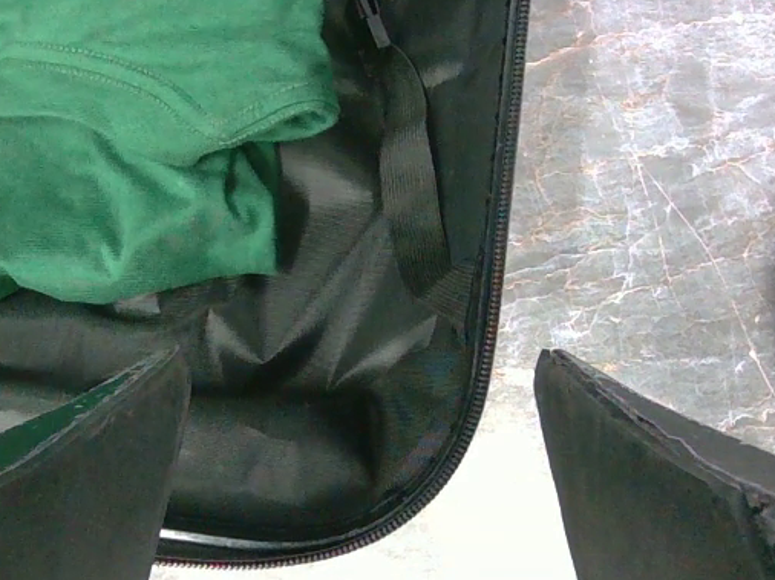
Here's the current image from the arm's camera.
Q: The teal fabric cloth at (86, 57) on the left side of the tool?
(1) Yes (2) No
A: 1
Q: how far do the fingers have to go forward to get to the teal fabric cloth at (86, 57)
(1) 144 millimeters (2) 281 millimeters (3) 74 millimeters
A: 1
